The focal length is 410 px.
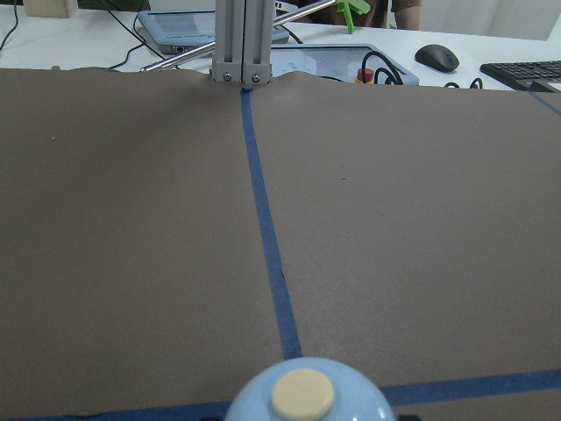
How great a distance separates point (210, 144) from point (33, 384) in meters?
0.234

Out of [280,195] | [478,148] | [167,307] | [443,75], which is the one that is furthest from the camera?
[443,75]

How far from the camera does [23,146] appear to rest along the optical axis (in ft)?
1.101

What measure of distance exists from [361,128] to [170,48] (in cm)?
53.9

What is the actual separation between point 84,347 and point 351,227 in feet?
0.603

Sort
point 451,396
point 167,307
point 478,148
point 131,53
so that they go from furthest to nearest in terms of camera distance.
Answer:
point 131,53, point 478,148, point 167,307, point 451,396

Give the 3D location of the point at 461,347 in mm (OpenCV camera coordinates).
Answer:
(100, 75, 224)

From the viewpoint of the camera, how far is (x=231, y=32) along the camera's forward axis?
438 millimetres

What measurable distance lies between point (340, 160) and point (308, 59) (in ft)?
1.625

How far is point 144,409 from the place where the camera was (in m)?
0.182

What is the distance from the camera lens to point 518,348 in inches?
8.93

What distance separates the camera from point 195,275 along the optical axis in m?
0.245

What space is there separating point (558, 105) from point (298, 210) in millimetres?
430

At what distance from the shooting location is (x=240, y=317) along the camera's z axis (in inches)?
8.88

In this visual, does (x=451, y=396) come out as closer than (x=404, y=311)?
Yes

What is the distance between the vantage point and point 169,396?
188 millimetres

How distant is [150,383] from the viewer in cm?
19.2

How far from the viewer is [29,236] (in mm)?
257

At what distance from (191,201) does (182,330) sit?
11.1 cm

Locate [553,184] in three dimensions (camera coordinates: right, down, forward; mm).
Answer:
(249, -25, 370)

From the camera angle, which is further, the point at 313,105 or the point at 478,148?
the point at 313,105

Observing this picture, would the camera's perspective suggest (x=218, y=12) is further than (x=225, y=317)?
Yes

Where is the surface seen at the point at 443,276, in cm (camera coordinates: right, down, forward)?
(10.6, 4.2, 26.5)
